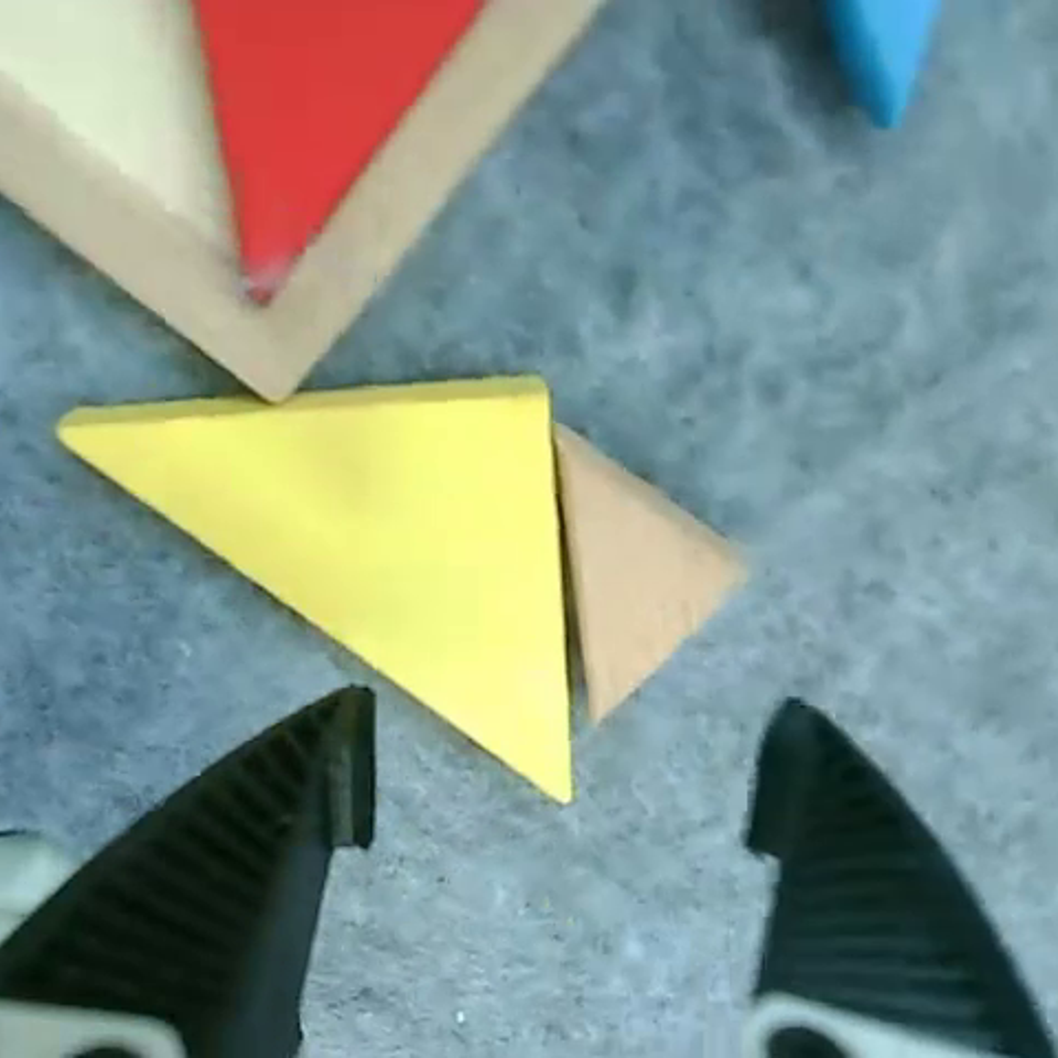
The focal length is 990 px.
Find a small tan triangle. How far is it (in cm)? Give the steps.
Location: (633, 574)
Endpoints: (572, 574), (739, 557)
Apparent span = √((739 - 572)² + (574 - 557)²) = 168 px
True span ≈ 2.5 cm
Distance from the camera = focal length × true span / apparent span = 990 × 2.5 / 168 = 14.7 cm
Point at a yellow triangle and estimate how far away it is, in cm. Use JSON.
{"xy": [371, 532], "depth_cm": 14.2}
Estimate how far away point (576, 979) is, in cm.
19.1
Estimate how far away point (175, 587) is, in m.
0.16
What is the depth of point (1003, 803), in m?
0.17
